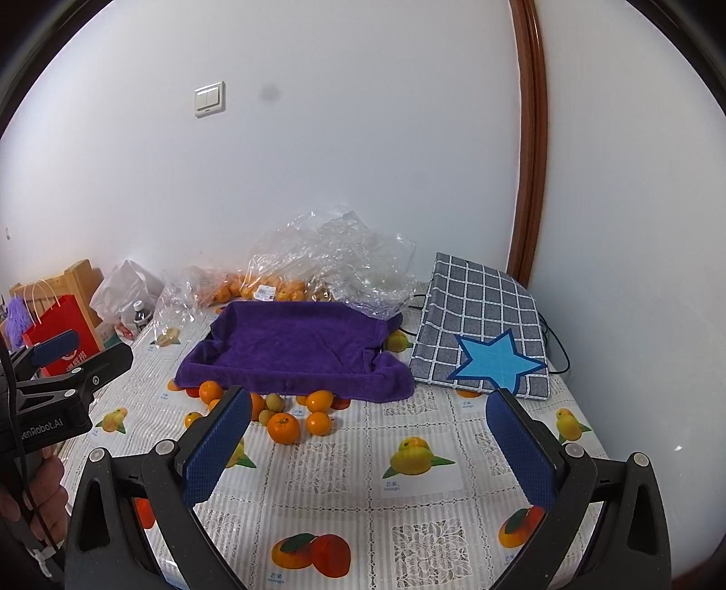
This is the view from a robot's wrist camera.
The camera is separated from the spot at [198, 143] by 52.9 cm.
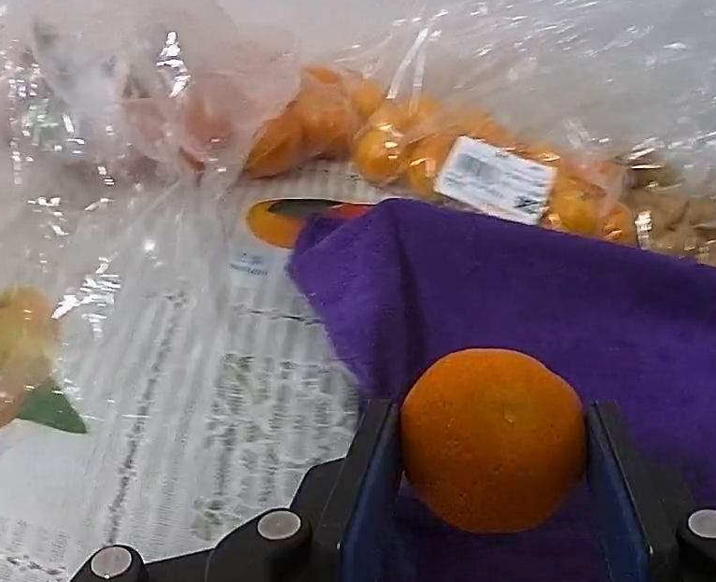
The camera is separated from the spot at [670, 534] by 6.9 cm.
